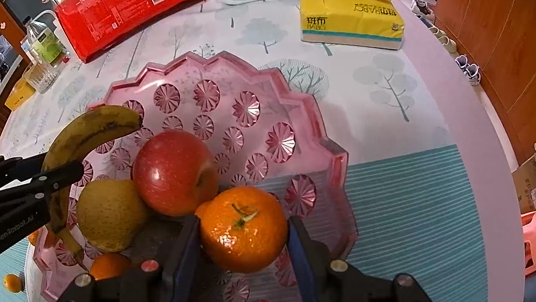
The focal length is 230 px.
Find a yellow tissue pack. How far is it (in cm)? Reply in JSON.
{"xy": [338, 15], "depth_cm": 21.9}
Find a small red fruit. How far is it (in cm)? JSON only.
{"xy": [176, 175], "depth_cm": 15.2}
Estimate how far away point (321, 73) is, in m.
0.24
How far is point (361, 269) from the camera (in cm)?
15.1
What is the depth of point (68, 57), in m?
0.47
